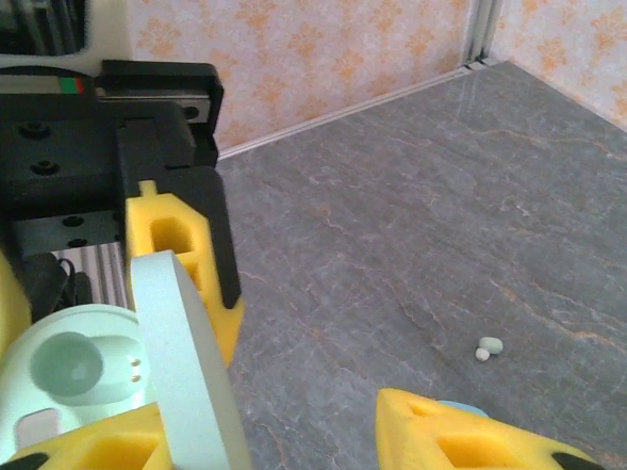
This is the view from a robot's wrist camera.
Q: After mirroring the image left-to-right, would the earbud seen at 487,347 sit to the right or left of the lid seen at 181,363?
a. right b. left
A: b
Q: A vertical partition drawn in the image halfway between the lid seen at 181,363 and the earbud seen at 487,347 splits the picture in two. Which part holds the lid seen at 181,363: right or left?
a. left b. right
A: a
